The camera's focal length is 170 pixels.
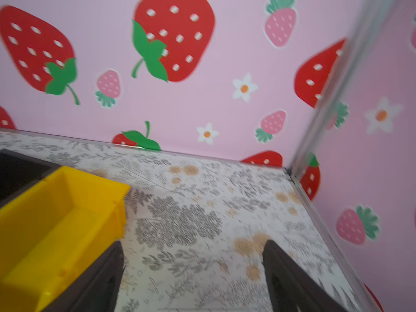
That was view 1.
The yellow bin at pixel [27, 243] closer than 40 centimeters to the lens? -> yep
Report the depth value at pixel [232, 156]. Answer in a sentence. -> I'd estimate 54.0 centimeters.
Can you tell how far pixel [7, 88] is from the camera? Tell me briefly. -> Maybe 42.1 centimeters.
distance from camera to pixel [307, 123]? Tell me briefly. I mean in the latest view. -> 48.8 centimeters, roughly.
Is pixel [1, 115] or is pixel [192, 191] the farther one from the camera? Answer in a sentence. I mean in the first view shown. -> Pixel [1, 115] lies farther out.
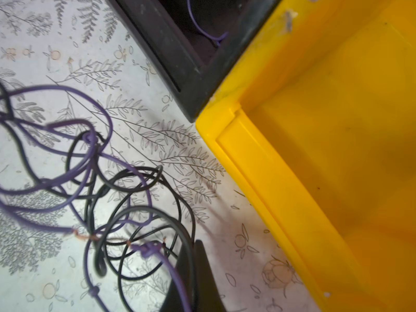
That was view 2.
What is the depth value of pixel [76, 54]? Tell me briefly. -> About 13.9 centimeters from the camera.
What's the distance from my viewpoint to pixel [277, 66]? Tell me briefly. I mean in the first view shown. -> Approximately 41.8 centimeters.
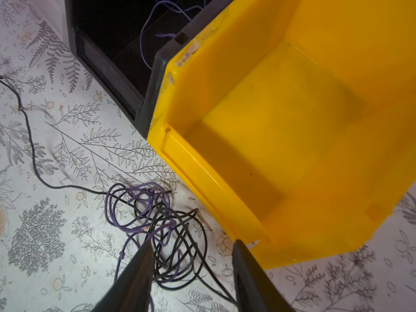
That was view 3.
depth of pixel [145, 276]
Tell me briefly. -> 8.0 centimeters from the camera.
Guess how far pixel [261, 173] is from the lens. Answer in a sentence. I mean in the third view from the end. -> The camera is 49.0 centimeters from pixel [261, 173].
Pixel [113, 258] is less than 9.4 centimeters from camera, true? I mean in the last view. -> nope
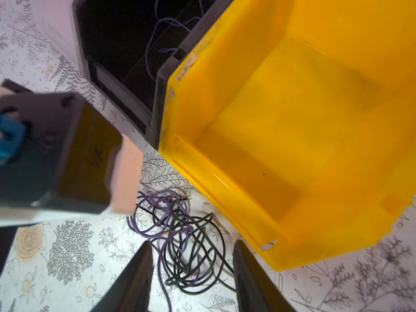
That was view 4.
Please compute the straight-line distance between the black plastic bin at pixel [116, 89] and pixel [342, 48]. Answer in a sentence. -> The distance is about 20.4 centimeters.
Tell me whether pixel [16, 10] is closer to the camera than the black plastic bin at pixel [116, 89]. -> nope
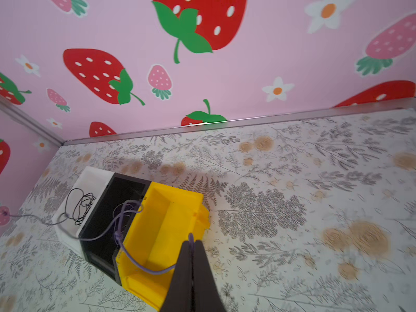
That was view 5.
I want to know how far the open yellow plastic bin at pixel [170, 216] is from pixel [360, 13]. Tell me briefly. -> Straight line: 46.9 centimeters.
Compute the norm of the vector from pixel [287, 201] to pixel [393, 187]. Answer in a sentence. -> They're about 15.4 centimeters apart.
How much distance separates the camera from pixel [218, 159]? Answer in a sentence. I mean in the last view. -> That's 43.1 centimeters.
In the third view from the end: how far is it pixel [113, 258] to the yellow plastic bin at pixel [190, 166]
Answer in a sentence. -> They're about 10.9 centimeters apart.
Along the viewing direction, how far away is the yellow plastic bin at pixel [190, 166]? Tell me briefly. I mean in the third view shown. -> 12.6 centimeters from the camera.
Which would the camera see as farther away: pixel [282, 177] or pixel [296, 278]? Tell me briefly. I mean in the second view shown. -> pixel [296, 278]
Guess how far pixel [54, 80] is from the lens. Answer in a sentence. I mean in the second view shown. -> It's 13.5 centimeters away.
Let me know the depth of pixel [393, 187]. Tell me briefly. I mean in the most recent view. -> Maybe 30.3 centimeters.
